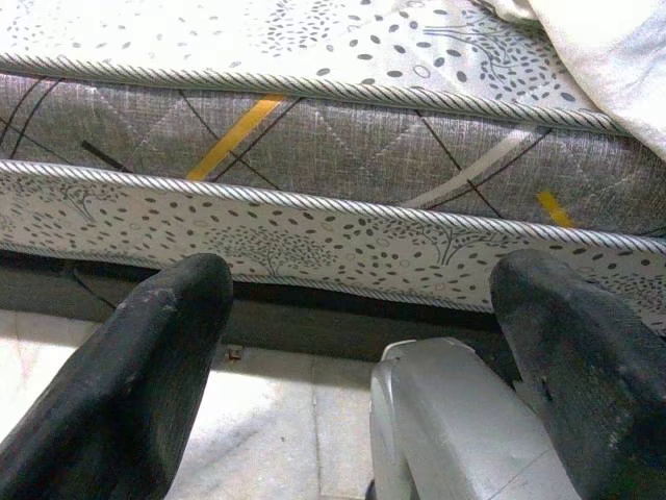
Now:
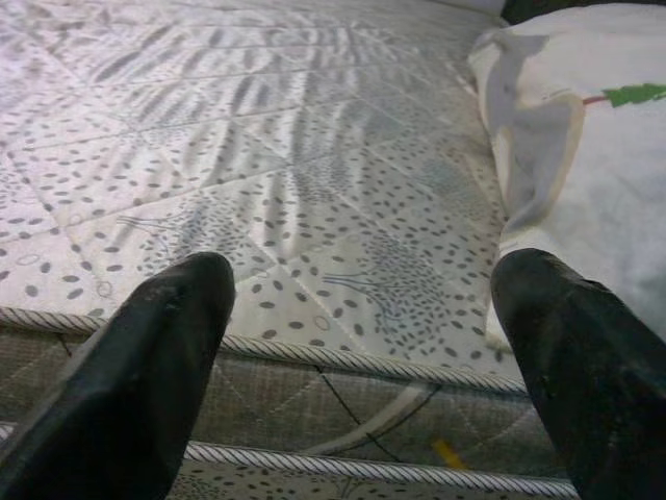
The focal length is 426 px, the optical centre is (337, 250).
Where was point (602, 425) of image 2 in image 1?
on the gripper
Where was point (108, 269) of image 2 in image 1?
[212, 33]
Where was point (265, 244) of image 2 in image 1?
[361, 3]
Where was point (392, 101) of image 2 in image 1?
out of view
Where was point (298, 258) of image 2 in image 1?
[396, 14]
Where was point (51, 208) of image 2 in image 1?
out of view
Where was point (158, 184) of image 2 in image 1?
out of view
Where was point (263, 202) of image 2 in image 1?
out of view
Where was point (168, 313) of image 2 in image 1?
on the gripper
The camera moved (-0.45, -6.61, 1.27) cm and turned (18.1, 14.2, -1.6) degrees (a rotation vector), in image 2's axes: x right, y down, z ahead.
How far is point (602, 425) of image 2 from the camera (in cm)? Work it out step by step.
Match in image 1: it moves with the camera, so can't triangulate
Depth ≈ 6.3 cm
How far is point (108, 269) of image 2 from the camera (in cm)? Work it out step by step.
Match in image 1: (212, 33)
Lens distortion: small
With the camera's turn undone = (212, 33) rotated by (-18.1, -14.2, 1.6) degrees = (111, 166)
Shift in y = 166 − 269 = -103 px
Pixels from centre = 166 − 250 = -84 px
Depth = (focal length × move down − pixels from centre × move ahead) / shift = (426 × (-6.61) − (-84) × 1.27) / (-103) = (-2815.86 − (-106.68)) / (-103) = -2709.18 / (-103) = 26.3 cm
